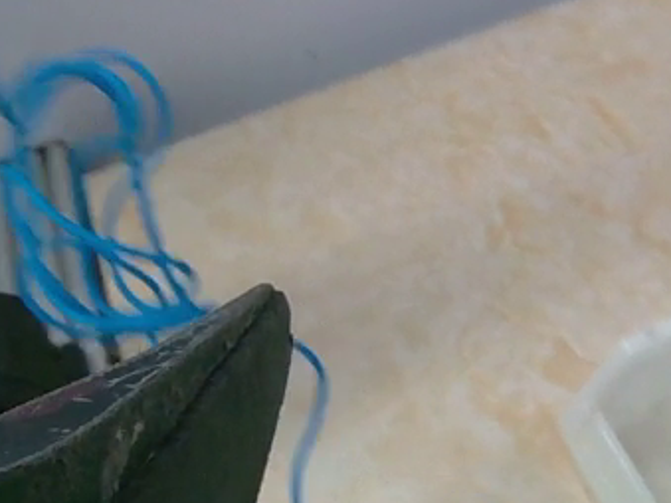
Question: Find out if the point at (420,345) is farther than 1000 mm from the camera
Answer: no

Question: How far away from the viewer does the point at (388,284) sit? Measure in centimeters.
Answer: approximately 57.4 cm

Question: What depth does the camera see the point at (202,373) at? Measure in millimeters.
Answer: approximately 116 mm

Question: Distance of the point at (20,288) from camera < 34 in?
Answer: yes

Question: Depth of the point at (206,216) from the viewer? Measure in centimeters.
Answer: approximately 65.0 cm

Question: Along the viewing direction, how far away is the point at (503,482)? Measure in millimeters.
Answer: approximately 470 mm

